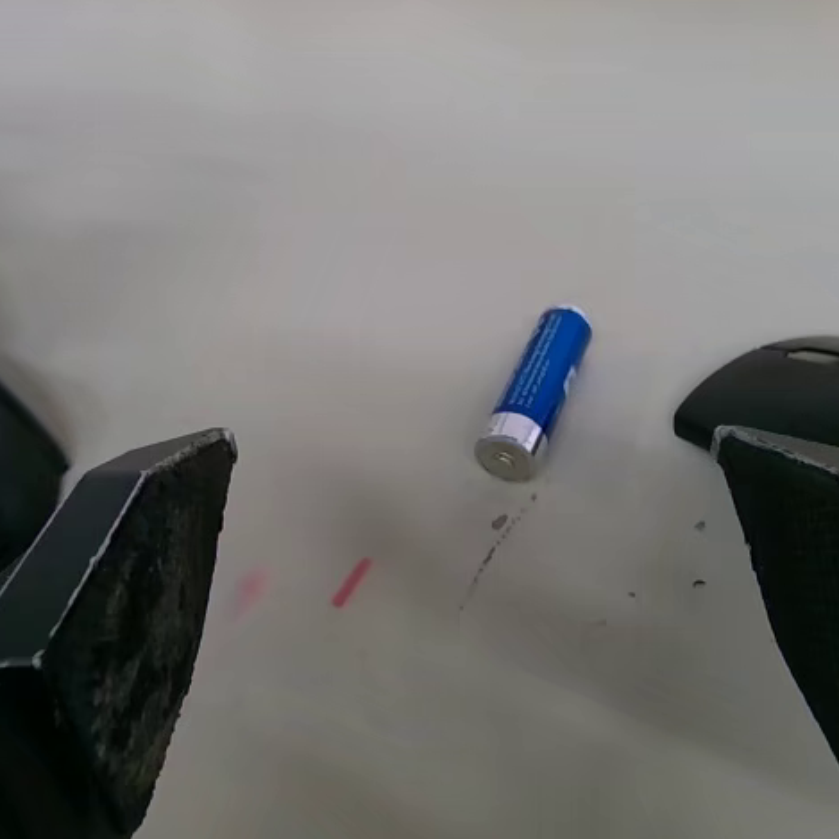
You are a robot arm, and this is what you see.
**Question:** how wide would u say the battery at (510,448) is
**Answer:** 1.3 centimeters

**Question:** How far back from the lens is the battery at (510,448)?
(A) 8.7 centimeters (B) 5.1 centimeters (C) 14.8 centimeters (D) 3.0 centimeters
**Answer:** C

